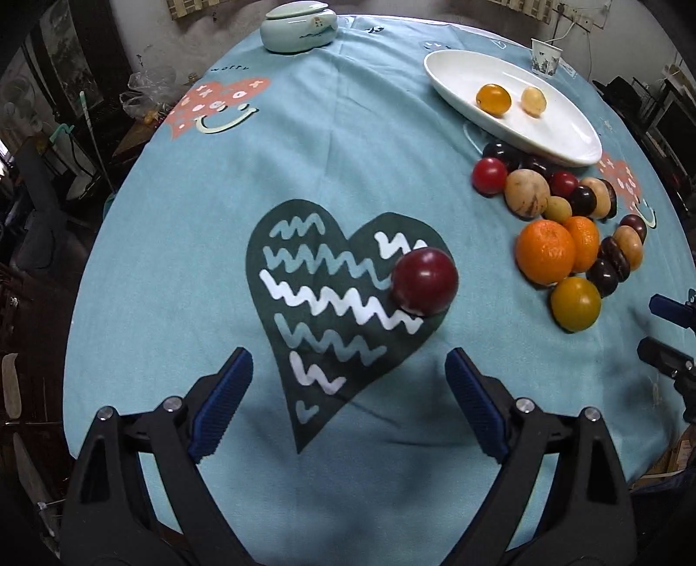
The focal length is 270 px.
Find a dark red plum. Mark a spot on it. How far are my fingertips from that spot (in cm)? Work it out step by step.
Where the fingertips would meet: pixel (347, 346), depth ~ 13.1 cm
Dark red plum: pixel (425, 281), depth ~ 13.4 cm
Ahead = object depth - fingertip depth = 13.4 - 13.1 = 0.3 cm
Right of the fingertips ~ 4.0 cm
Down from the fingertips ~ -3.2 cm
Straight-line distance = sqrt(ahead**2 + right**2 + down**2) = sqrt(0.3**2 + 4.0**2 + (-3.2)**2) = 5.1 cm
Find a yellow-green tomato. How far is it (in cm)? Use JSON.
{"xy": [575, 304], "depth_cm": 12.8}
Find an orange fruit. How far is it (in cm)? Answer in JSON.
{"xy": [492, 99], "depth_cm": 20.9}
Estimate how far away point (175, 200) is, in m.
0.196
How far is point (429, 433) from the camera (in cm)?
12.7
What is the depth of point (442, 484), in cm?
11.3
